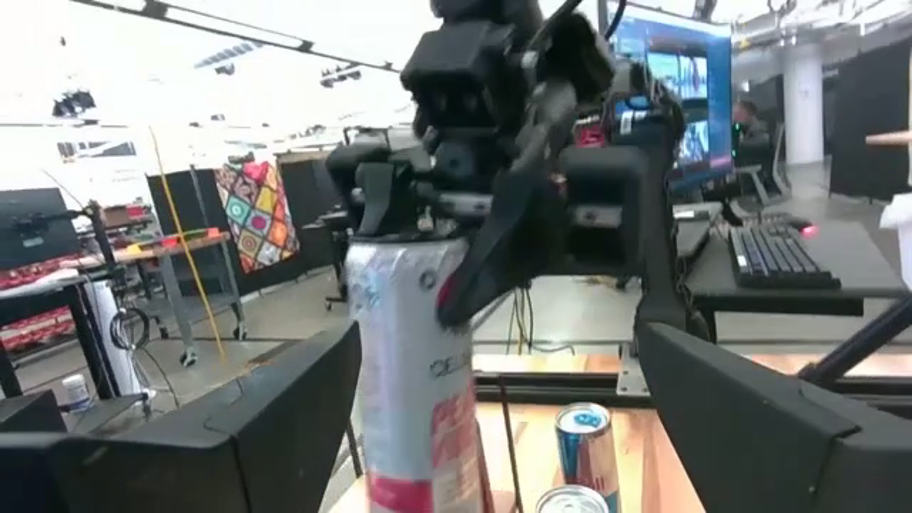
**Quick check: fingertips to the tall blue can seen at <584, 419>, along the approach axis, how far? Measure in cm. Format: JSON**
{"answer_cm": 26}

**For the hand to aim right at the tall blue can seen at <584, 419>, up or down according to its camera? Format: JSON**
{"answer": "down"}

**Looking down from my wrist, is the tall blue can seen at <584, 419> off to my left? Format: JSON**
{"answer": false}

